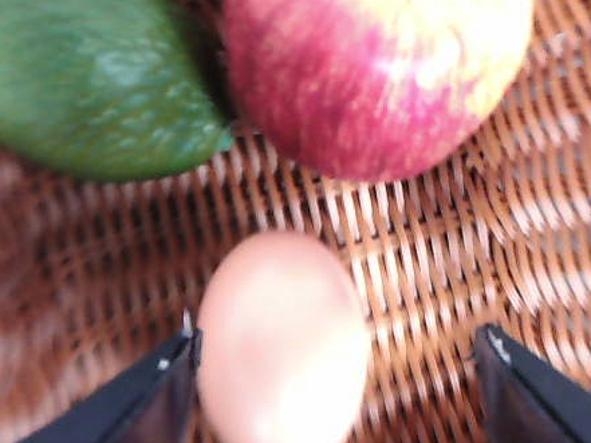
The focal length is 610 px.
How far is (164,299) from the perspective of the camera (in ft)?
0.595

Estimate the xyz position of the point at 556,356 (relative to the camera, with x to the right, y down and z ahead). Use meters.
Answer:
(0.076, 0.040, 0.175)

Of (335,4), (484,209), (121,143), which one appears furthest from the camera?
(484,209)

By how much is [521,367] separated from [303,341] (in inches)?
2.15

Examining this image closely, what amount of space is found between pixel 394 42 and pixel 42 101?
0.242ft

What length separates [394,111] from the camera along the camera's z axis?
12.0 centimetres

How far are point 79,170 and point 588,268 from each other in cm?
13.1

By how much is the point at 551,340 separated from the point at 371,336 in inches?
2.07

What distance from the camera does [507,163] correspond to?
175mm

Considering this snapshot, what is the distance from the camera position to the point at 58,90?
0.131m

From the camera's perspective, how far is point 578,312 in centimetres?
16.5

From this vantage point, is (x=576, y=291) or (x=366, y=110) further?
(x=576, y=291)

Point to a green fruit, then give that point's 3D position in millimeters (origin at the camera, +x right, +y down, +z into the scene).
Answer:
(47, 39), at (-50, -37, 128)

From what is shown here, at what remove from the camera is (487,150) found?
0.588 feet

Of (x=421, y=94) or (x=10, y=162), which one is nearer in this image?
(x=421, y=94)

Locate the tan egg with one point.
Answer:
(283, 352)

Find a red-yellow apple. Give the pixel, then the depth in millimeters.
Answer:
[379, 19], 114 millimeters

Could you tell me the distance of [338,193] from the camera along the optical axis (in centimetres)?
18.5

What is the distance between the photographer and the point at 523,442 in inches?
3.90

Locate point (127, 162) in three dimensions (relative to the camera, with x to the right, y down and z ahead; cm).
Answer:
(-3.9, -1.4, 14.4)
